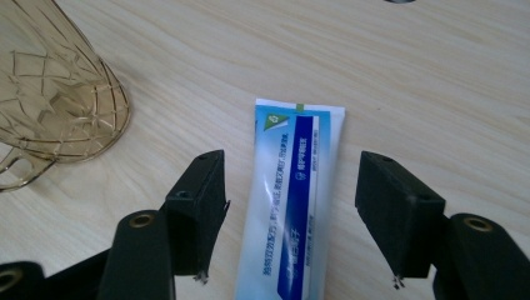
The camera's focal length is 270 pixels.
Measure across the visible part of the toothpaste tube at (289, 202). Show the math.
Physical size ~ 4.1 cm
Opposite edges: (250, 199), (329, 207)
Apparent size = sqrt((329 - 250)**2 + (207 - 199)**2) = 79 px
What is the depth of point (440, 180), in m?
0.16
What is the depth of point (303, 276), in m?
0.12
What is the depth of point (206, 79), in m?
0.20
